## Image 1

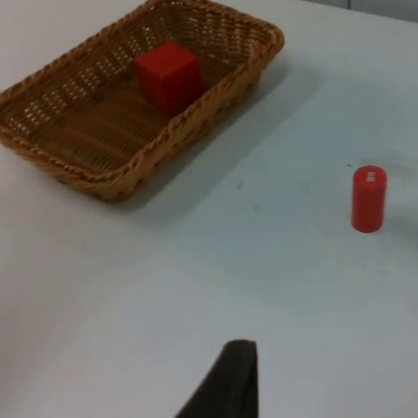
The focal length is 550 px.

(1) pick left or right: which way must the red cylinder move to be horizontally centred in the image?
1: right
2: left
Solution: 2
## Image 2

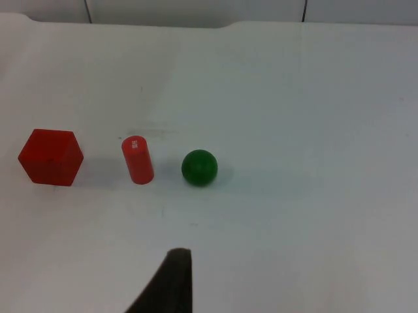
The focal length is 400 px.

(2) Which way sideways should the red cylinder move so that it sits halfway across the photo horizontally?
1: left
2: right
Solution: 2
